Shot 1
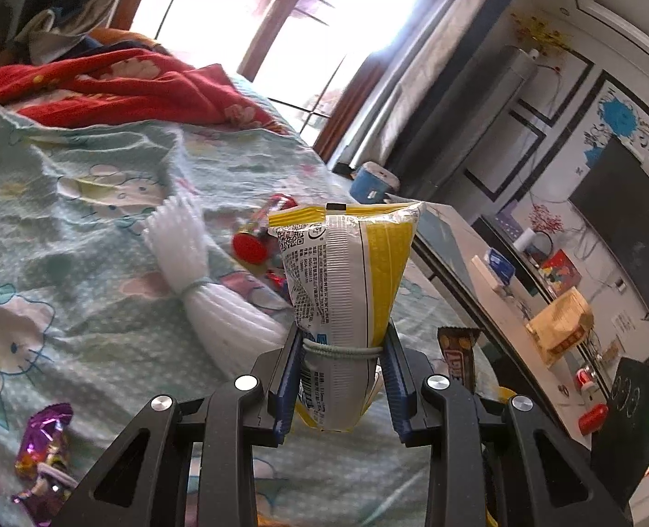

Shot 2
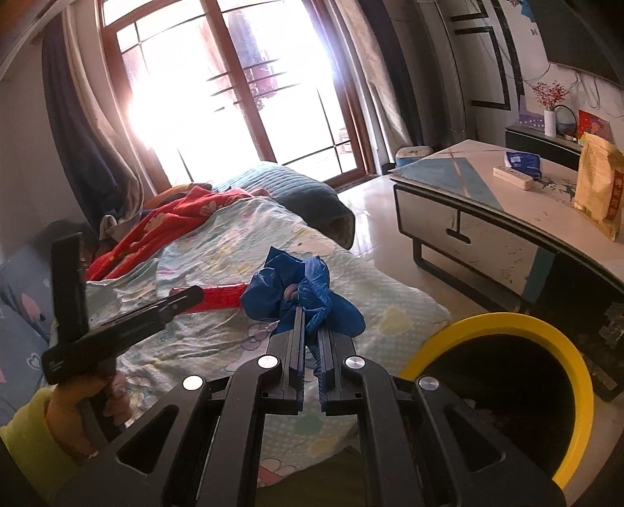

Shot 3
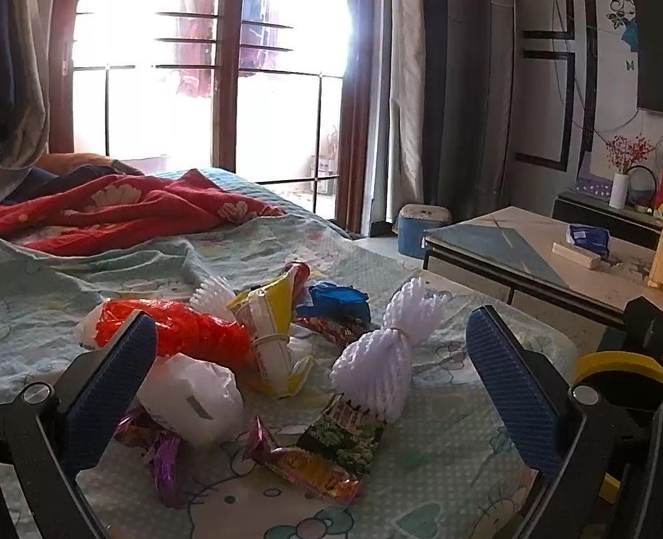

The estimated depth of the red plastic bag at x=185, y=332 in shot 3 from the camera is 225 mm.
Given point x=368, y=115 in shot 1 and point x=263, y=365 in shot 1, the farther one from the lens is point x=368, y=115 in shot 1.
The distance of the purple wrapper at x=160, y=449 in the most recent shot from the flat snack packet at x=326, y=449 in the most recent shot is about 103 mm.
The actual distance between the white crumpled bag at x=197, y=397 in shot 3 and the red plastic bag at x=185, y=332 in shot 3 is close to 49 mm.
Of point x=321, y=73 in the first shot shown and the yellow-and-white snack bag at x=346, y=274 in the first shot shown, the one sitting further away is point x=321, y=73 in the first shot shown.
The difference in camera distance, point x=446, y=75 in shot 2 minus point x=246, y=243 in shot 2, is 888 mm.
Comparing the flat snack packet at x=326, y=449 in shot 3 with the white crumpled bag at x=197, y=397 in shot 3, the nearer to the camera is the white crumpled bag.
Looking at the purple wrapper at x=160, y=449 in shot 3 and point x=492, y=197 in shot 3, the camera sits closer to the purple wrapper at x=160, y=449 in shot 3.
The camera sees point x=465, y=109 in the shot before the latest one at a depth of 1441 mm.
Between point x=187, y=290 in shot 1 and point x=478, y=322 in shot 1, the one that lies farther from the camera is point x=478, y=322 in shot 1.
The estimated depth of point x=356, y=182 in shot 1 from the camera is 1866 mm.
